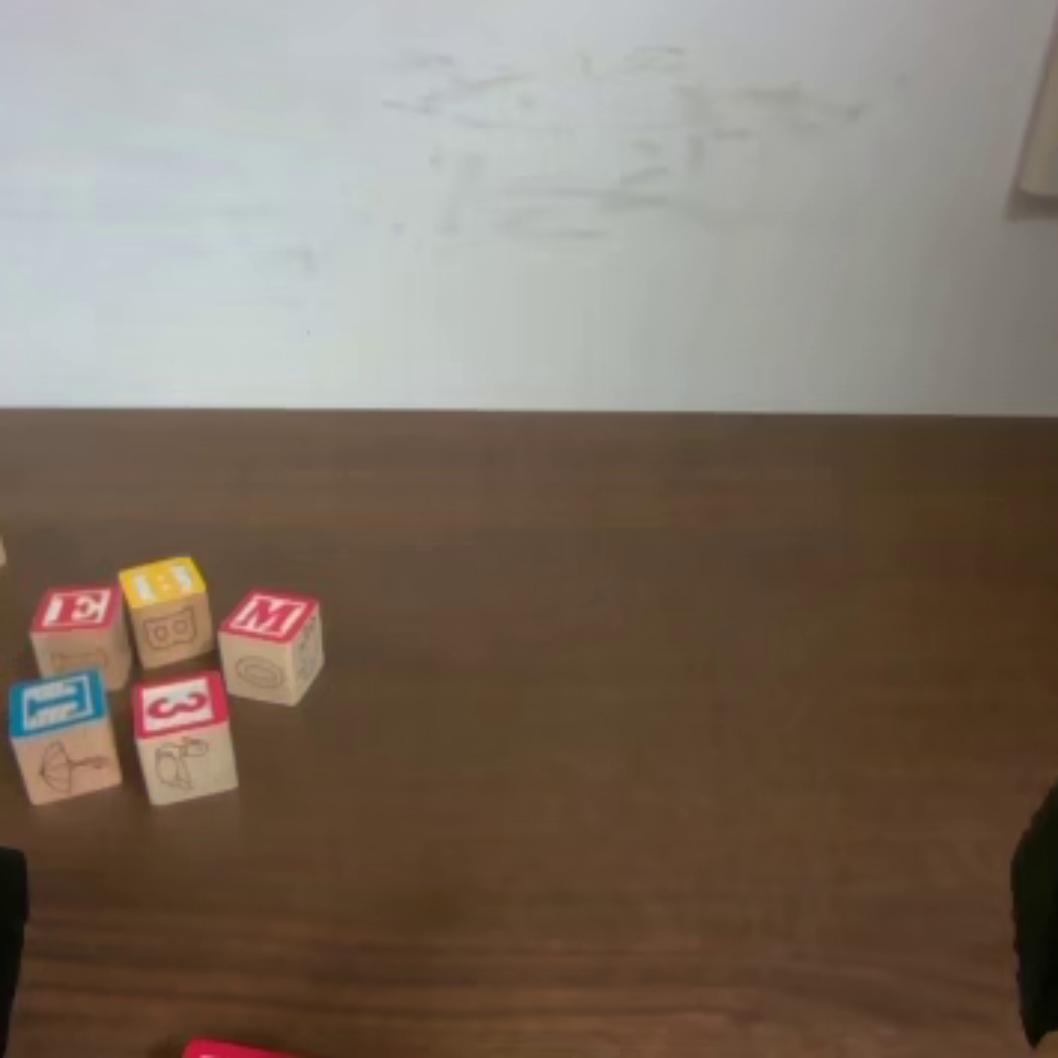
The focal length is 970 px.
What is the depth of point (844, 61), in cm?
52.9
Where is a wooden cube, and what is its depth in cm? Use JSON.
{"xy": [64, 746], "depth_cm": 32.3}
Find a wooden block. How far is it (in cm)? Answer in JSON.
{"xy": [275, 627], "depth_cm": 36.9}
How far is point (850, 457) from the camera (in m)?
0.57
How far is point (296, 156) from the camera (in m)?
0.56
